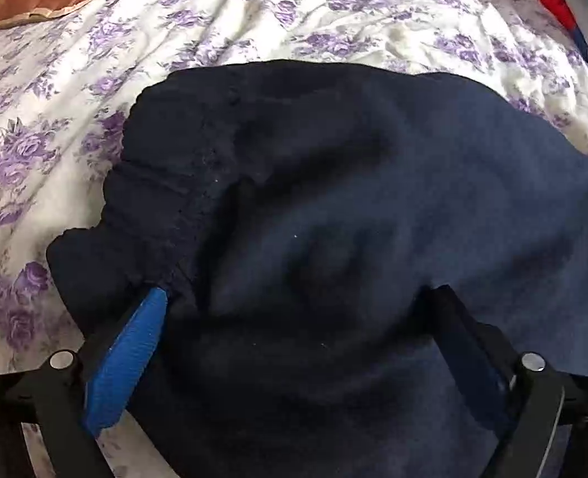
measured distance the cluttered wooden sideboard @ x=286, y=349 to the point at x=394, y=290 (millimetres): Not in view
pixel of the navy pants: x=355, y=235
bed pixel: x=244, y=19
